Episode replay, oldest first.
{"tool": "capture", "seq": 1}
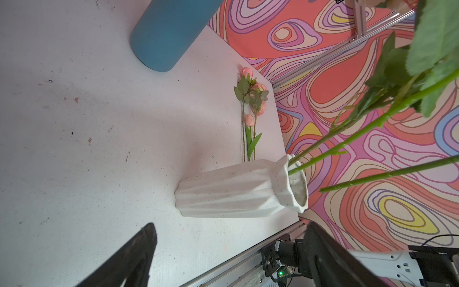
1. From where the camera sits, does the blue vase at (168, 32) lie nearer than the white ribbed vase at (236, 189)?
no
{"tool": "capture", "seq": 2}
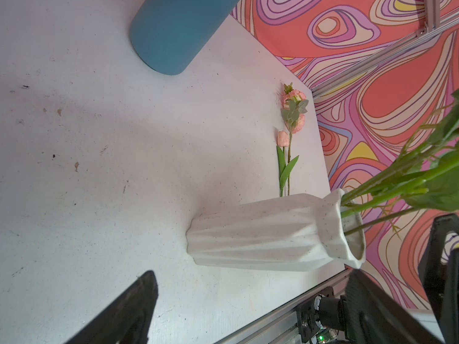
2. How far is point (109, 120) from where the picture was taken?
~30 cm
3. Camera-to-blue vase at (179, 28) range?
~29 cm
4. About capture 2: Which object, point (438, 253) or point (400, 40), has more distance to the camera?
point (400, 40)
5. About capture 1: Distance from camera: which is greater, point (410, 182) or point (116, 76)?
point (410, 182)
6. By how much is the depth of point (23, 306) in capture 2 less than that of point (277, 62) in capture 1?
63 cm
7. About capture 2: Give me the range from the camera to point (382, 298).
~7 cm
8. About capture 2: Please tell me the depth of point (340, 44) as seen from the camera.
~70 cm
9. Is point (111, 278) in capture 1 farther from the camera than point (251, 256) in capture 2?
no
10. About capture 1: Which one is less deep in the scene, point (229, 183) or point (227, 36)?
point (229, 183)
